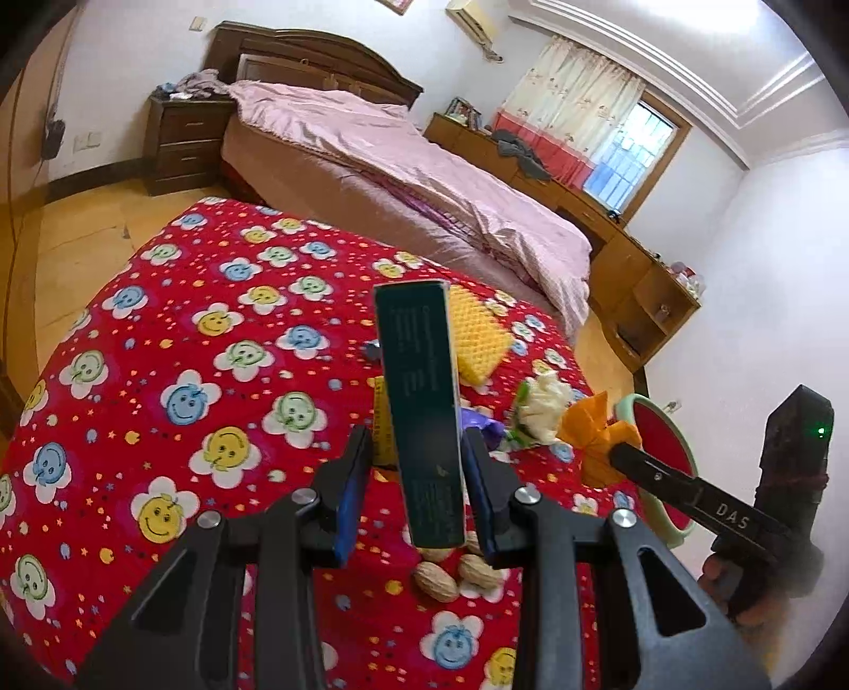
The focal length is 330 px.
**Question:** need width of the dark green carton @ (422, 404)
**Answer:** Approx. 1.9 centimetres

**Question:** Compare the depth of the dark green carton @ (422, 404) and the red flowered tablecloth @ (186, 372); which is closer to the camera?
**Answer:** The dark green carton

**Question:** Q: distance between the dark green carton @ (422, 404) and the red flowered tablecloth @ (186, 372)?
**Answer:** Approx. 17.6 centimetres

